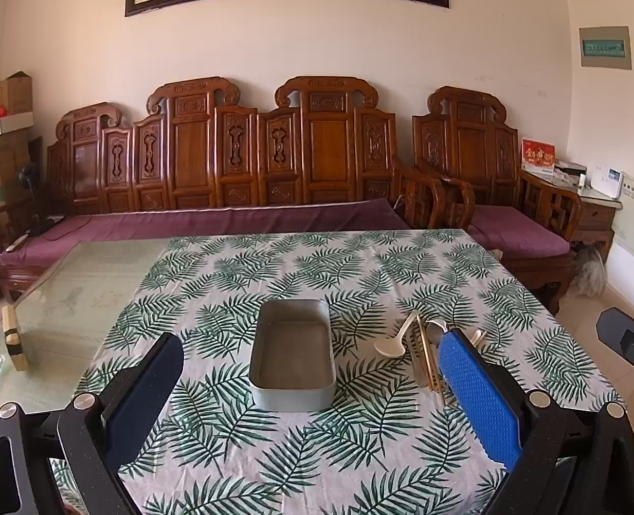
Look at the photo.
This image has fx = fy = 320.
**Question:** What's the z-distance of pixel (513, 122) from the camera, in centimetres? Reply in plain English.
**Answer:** Estimated at 153.4 cm.

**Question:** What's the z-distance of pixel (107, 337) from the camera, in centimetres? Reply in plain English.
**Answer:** Estimated at 51.9 cm.

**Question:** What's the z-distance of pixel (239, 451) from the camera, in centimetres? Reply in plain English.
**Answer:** Estimated at 35.2 cm.

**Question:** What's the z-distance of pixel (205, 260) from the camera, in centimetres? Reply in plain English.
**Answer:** Estimated at 81.0 cm.

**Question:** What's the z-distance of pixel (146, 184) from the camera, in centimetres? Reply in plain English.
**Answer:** Estimated at 149.3 cm.

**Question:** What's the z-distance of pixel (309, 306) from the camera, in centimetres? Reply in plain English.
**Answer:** Estimated at 57.7 cm.

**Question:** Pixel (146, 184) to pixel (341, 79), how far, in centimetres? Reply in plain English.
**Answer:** Around 116.1 cm.

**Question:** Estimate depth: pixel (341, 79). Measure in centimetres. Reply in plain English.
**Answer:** Depth: 140.7 cm.

